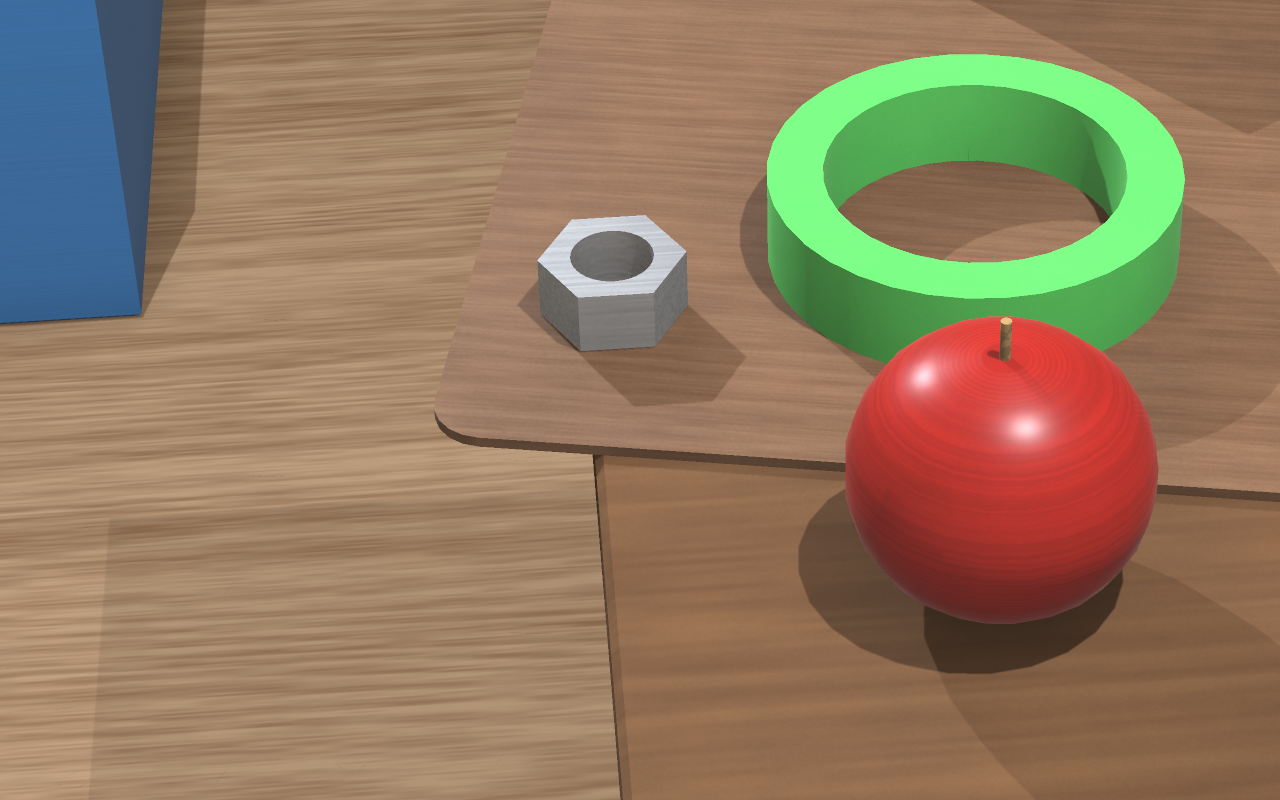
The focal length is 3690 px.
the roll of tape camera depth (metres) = 0.961
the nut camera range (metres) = 0.904
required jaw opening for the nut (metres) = 0.036
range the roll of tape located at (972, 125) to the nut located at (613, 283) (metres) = 0.117
